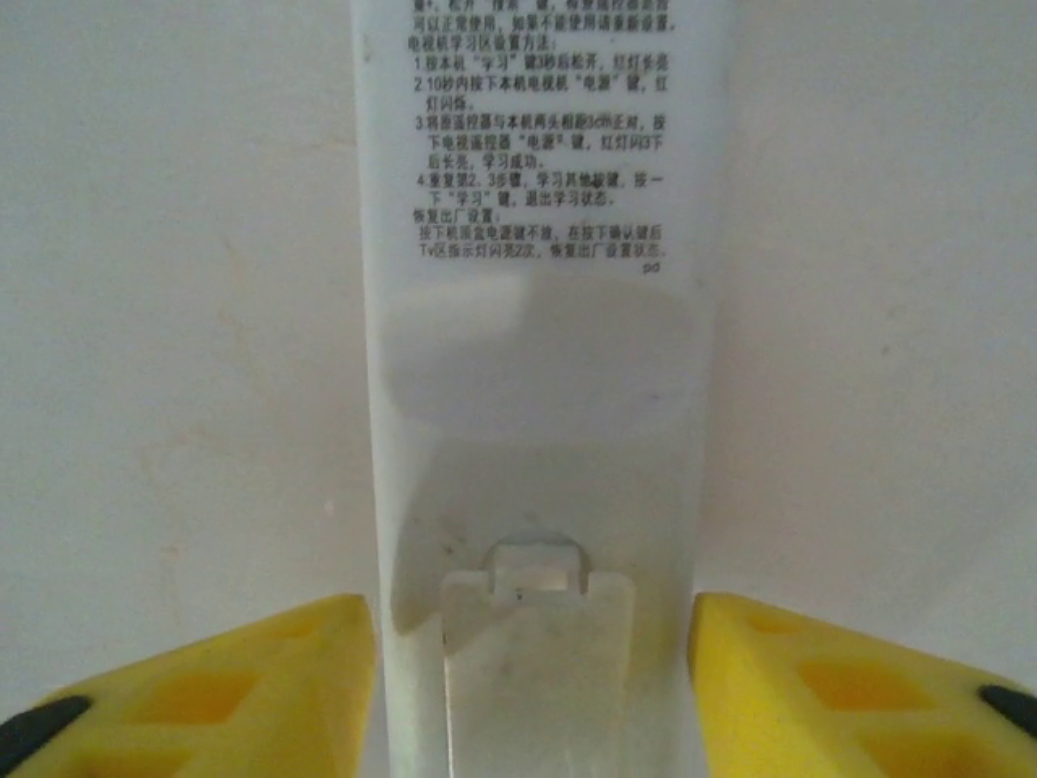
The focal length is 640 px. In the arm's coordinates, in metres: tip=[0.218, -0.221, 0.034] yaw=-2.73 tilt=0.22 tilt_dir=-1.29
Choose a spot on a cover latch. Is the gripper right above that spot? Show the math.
Cover latch: pixel (535, 568)
Going straight down, the gripper lands at: (529, 625)
Gap right in the image ≈ 0.001 m
Gap up in the image ≈ 0.010 m
Image right, in the arm's axes = (cos(yaw), sin(yaw)) = (cos(-2.73), sin(-2.73)) = (-0.916, -0.400)
Image up, in the arm's axes = (-sin(yaw), cos(yaw)) = (0.400, -0.916)
Move = gap right * image right + gap up * image up = 0.001 * (-0.916, -0.400) + 0.010 * (0.400, -0.916) = (0.003, -0.010) m
Goal = tip + move = (0.218, -0.221) + (0.003, -0.010) = (0.221, -0.231) m
Distance to move = sqrt(0.003^2 + (-0.010)^2) = 0.010 m
Lined up (within 0.02 m)? 0.010 < 0.02, so yes
